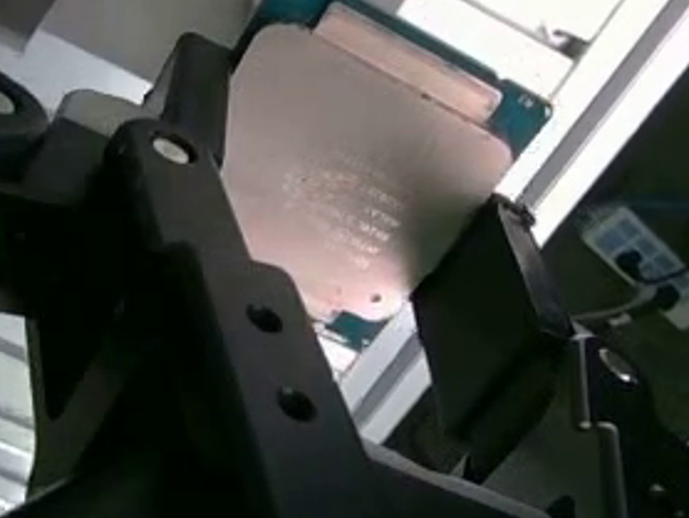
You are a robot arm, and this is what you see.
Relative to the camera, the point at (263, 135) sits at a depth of 5.5 in.
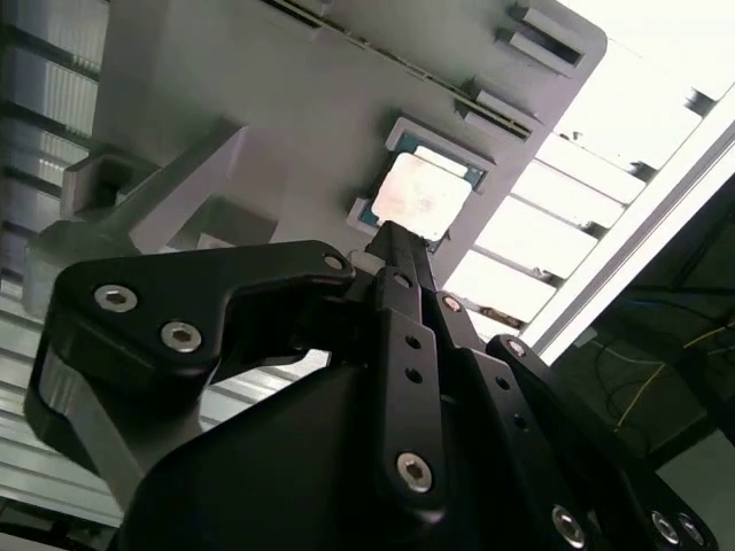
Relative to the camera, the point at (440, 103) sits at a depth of 9.0 in.
